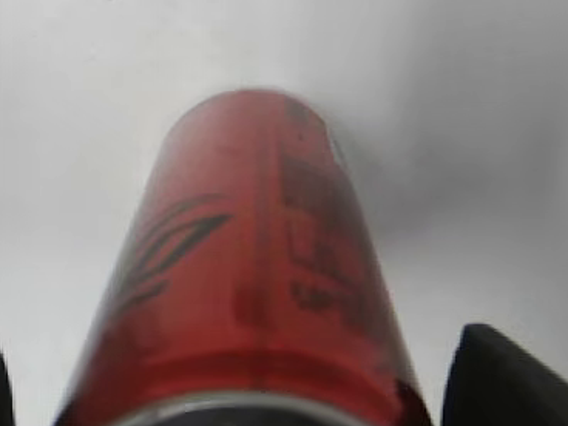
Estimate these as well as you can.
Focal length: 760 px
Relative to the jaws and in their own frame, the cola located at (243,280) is 2 mm right, 24 mm up and 6 mm back.
